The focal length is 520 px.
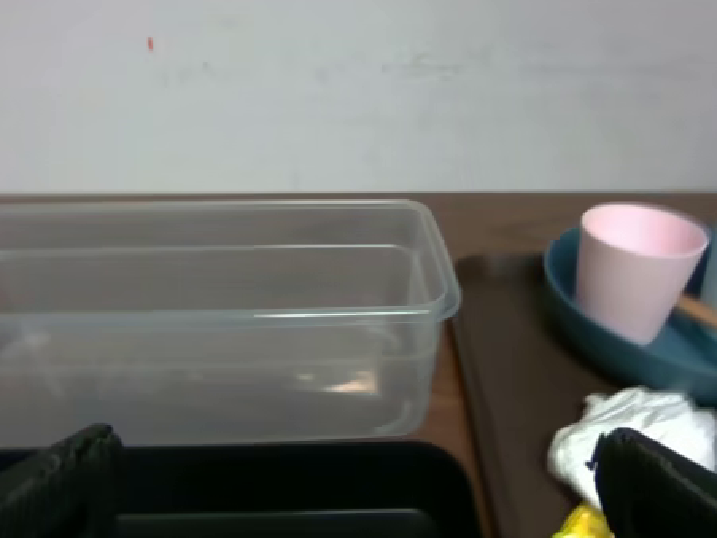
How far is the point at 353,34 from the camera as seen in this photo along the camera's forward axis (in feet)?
1.722

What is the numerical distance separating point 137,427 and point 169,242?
127mm

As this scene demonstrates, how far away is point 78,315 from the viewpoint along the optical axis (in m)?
0.237

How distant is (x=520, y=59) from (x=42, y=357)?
0.513m

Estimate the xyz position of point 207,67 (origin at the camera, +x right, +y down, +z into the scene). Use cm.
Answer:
(-15.6, -20.8, 53.4)

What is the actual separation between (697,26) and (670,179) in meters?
0.170

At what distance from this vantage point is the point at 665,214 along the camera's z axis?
352 millimetres

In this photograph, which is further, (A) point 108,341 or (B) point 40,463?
(A) point 108,341

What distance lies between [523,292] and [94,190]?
0.488m

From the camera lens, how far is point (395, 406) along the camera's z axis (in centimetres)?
29.4

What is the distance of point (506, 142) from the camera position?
0.591m

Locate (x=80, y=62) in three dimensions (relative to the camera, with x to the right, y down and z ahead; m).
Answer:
(-0.283, -0.210, 0.524)

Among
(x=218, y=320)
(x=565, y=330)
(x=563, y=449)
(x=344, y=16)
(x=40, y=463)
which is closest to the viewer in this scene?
(x=40, y=463)

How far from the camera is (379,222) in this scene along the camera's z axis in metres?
0.362

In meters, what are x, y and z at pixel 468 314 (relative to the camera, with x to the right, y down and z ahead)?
(0.086, 0.035, 0.403)

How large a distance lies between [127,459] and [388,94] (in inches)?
17.47

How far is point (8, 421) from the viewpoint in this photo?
27.5cm

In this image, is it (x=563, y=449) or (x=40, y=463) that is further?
(x=563, y=449)

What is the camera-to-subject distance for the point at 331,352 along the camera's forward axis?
261 millimetres

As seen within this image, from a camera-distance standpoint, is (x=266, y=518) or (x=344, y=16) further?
(x=344, y=16)

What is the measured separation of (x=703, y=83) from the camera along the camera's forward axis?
0.564m

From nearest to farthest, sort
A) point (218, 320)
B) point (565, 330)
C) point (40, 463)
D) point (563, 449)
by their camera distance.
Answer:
1. point (40, 463)
2. point (218, 320)
3. point (563, 449)
4. point (565, 330)

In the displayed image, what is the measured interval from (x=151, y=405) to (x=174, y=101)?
38.4 cm
